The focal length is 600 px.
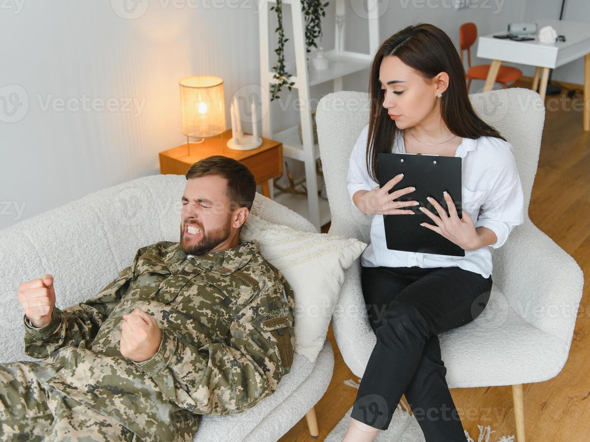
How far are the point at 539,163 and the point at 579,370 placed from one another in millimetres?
1868

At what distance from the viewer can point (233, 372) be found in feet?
4.07

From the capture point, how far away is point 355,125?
5.85 ft

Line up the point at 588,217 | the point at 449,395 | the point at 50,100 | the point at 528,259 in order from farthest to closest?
the point at 588,217 → the point at 50,100 → the point at 528,259 → the point at 449,395

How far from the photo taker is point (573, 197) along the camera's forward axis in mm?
3163

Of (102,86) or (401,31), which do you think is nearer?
(401,31)

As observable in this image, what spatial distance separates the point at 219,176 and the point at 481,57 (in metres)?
2.80

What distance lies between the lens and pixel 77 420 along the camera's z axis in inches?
44.9

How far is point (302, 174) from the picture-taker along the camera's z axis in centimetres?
316

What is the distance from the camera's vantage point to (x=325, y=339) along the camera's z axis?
1573 millimetres

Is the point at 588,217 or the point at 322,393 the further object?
the point at 588,217

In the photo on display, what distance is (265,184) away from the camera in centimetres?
256

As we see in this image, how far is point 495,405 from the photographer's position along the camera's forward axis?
182 centimetres

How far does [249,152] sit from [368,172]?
30.2 inches

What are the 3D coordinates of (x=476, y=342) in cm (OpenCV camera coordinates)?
(44, 30, 146)

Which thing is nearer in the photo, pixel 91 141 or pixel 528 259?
pixel 528 259

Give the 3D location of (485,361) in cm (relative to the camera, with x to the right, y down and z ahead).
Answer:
(45, 33, 142)

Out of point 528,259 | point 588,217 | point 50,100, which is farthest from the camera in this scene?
point 588,217

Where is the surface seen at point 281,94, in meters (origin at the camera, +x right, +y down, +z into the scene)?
(-0.06, -0.60, 2.83)

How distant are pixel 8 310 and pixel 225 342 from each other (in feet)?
1.70

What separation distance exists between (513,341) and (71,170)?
1.53 metres

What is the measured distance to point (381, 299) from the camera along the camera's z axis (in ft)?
5.08

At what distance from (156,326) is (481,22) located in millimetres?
3971
